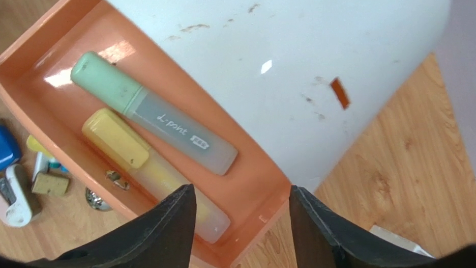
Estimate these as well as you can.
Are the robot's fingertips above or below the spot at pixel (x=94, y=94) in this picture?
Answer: Below.
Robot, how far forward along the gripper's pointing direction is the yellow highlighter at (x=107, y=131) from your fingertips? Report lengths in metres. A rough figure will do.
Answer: About 0.06 m.
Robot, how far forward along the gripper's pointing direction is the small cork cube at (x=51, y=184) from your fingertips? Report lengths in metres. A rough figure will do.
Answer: About 0.12 m.
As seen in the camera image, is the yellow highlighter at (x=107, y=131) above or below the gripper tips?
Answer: Above.
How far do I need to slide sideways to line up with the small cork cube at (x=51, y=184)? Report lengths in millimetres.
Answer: Left 215 mm.
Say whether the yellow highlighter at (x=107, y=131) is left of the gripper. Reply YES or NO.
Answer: YES.
